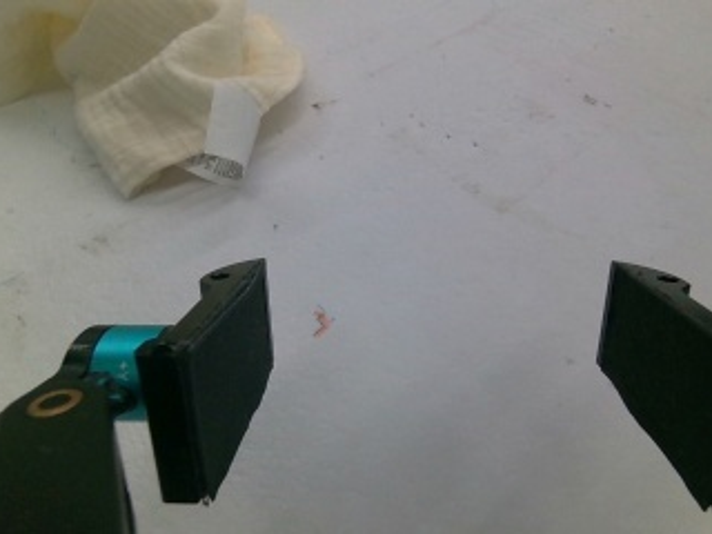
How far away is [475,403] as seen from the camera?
14.7cm

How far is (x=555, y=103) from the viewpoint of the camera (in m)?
0.248

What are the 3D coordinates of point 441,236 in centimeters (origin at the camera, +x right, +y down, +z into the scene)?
(3.5, -1.2, 19.3)

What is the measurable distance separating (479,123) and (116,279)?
180mm

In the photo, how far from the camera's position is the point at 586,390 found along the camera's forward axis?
147 millimetres

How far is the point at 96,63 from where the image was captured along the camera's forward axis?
24.9 centimetres

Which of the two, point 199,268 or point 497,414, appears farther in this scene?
point 199,268

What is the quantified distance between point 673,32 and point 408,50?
0.561 feet

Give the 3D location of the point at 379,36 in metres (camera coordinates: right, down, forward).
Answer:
(0.016, -0.148, 0.308)

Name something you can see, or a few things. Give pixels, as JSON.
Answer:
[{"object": "cloth", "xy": [130, 76]}]

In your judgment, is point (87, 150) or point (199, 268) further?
point (87, 150)

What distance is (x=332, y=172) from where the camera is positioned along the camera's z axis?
8.86 inches

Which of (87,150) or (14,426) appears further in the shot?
(87,150)

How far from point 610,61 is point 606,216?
13.7 centimetres

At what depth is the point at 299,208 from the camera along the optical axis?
0.211m

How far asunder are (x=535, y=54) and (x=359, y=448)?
0.830ft

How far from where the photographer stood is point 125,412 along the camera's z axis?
0.077m

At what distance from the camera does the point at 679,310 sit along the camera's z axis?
7.6 centimetres
